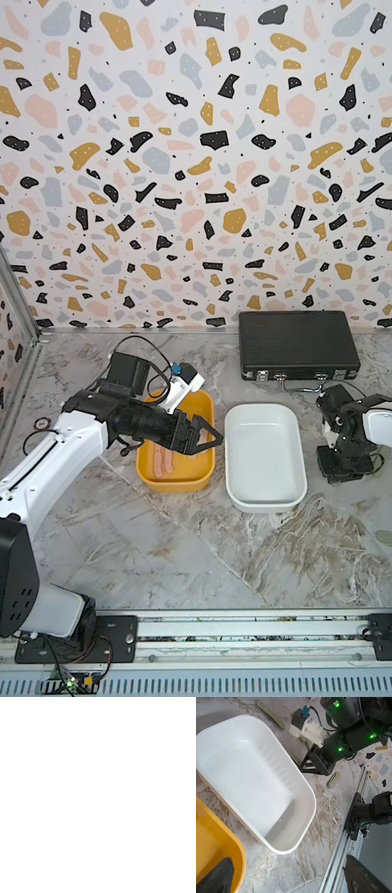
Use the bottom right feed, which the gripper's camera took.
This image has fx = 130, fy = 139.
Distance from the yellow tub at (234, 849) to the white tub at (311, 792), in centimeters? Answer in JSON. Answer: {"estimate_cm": 19.0}
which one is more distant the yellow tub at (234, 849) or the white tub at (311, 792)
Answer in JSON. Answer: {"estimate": "white tub"}
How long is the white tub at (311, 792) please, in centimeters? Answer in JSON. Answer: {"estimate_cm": 24.2}
